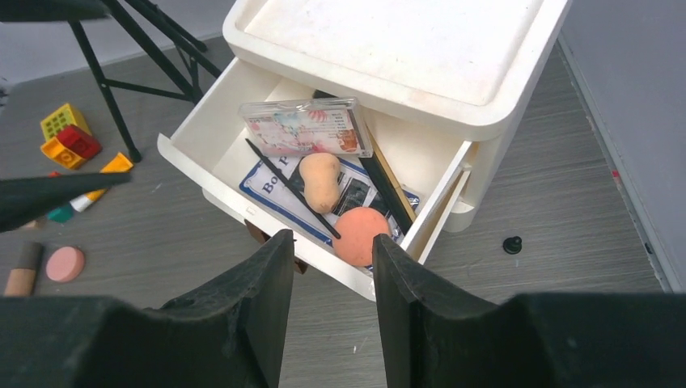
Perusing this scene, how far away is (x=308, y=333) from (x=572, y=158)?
41.7 centimetres

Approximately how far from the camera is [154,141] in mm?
634

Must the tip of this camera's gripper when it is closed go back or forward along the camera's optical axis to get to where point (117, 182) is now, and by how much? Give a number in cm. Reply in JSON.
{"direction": "forward", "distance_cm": 4.2}

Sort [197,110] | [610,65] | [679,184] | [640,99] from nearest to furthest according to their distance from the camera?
[197,110], [679,184], [640,99], [610,65]

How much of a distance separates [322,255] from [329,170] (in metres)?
0.087

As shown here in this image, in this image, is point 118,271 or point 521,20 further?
point 118,271

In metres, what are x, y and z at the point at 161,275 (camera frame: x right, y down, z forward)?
(-0.269, 0.117, 0.527)

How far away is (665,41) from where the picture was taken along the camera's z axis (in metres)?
0.378

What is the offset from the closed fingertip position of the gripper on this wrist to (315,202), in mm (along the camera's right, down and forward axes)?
(-17, -14, 160)

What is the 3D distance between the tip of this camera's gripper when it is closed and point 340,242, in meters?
0.160

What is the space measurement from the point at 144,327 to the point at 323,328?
0.435m

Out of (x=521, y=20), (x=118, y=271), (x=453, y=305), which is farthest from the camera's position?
(x=118, y=271)

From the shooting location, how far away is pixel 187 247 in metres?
0.536

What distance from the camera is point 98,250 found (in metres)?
0.570

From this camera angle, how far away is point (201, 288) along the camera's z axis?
0.286ft

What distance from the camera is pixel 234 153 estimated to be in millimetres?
384

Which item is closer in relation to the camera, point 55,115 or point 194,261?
point 194,261

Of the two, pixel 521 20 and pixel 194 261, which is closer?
pixel 521 20

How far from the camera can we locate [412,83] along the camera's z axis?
10.57 inches

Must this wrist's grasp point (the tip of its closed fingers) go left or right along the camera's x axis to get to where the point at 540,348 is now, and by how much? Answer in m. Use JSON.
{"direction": "right", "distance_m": 0.022}

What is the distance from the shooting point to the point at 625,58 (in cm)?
43.5

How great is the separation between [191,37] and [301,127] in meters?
0.485

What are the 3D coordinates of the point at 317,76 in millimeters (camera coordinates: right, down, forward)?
(-17, -99, 284)

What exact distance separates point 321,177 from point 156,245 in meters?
0.375

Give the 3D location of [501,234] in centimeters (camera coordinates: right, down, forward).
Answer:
(20.8, 4.6, 44.5)

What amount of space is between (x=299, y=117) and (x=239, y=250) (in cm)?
28.3

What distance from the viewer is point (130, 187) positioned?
0.606 meters
